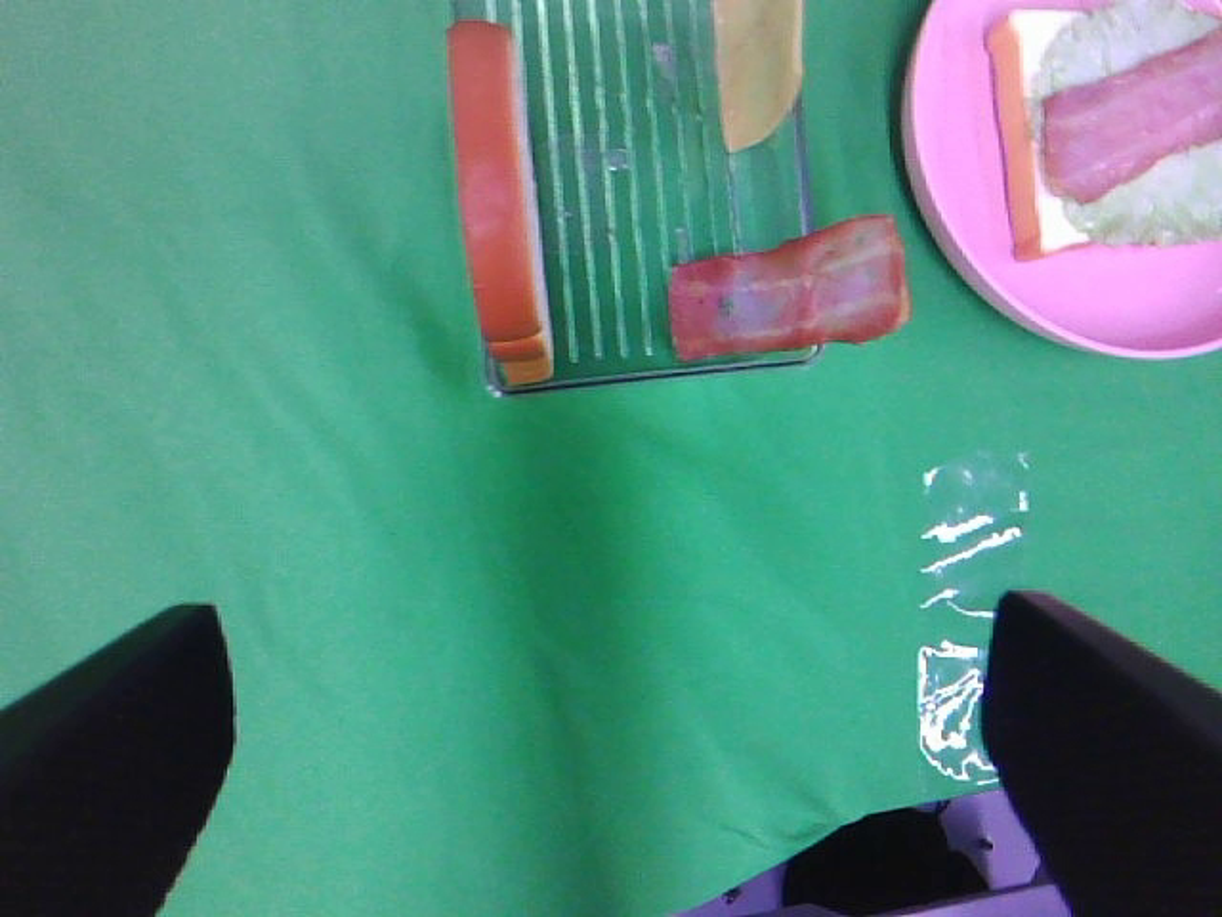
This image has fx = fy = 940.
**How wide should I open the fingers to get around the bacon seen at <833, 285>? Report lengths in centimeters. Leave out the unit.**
4.1

